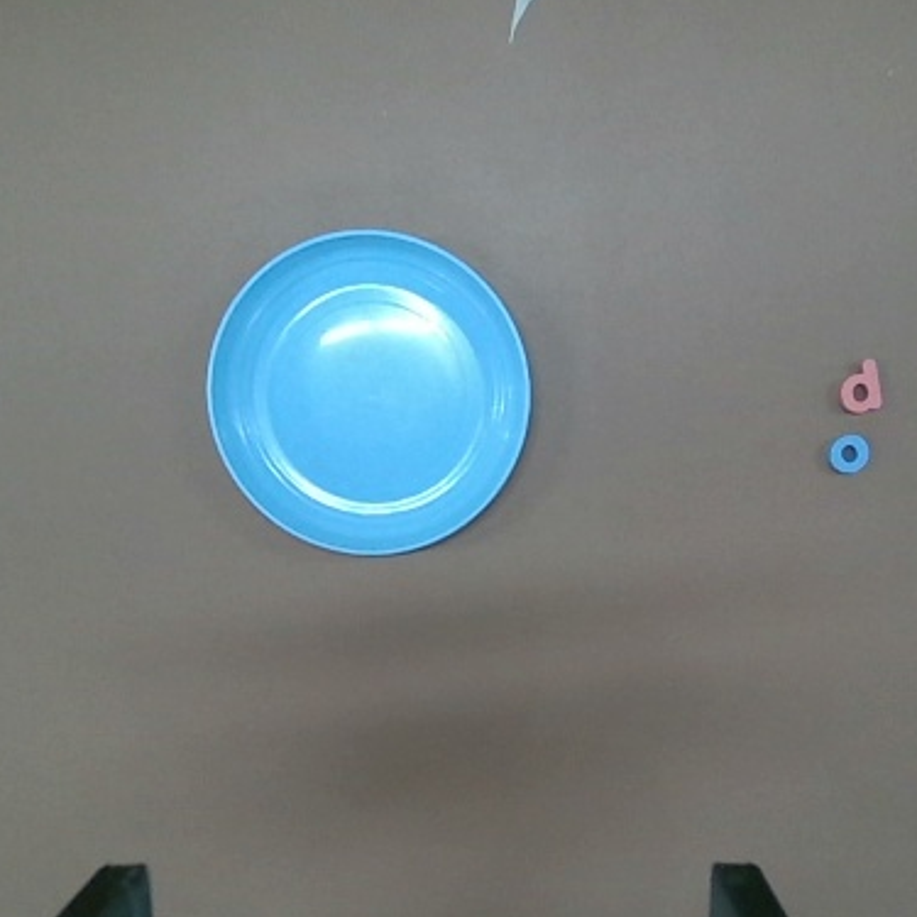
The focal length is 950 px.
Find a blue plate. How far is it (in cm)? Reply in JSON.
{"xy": [370, 392], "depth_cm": 59.9}
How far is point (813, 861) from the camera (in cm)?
65.4
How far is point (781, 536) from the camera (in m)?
0.62
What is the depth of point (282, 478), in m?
0.60
